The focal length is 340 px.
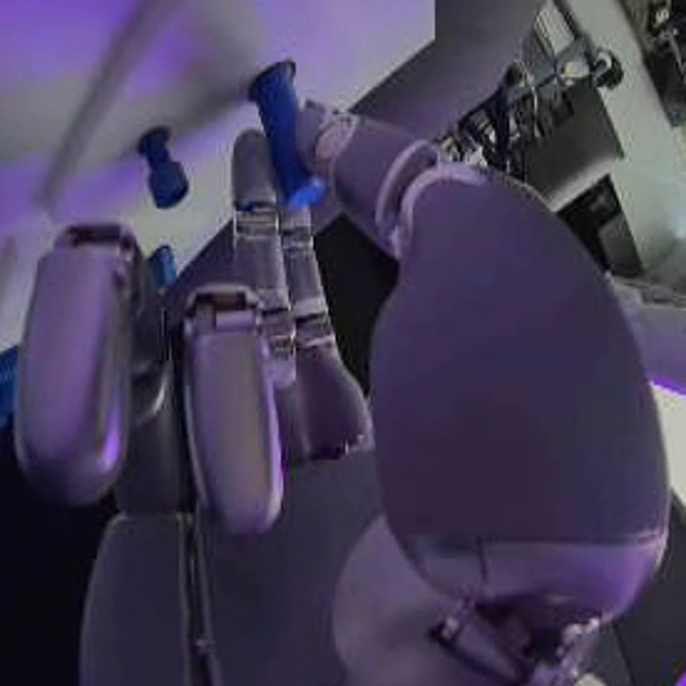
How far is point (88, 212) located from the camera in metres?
0.11

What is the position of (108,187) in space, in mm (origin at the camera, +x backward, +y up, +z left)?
(-102, 42, 89)

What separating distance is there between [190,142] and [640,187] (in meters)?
3.10

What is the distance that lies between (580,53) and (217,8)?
1.57 meters

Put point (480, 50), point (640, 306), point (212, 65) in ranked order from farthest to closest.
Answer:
1. point (640, 306)
2. point (480, 50)
3. point (212, 65)

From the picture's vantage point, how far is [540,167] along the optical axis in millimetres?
1191

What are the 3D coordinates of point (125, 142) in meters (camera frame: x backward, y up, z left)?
(-0.089, 0.049, 0.074)

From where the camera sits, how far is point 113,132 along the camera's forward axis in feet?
0.27

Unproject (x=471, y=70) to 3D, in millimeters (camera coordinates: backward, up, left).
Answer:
(-295, 234, -140)

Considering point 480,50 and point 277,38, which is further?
point 480,50

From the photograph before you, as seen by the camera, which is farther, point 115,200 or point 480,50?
point 480,50

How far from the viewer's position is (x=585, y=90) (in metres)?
1.01

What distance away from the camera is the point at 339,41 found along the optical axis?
12.2 cm

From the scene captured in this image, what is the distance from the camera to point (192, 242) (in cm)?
21.6

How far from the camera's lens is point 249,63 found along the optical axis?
9.7cm

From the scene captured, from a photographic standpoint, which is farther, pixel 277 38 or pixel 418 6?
pixel 418 6

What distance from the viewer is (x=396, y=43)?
155mm

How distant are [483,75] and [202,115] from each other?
395 mm

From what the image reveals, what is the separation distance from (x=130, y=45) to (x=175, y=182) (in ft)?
0.13

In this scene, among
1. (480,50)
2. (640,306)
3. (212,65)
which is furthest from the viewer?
(640,306)

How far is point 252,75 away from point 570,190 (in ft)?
5.06

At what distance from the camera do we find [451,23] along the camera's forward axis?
0.562ft

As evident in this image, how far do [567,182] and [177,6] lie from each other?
5.161 feet
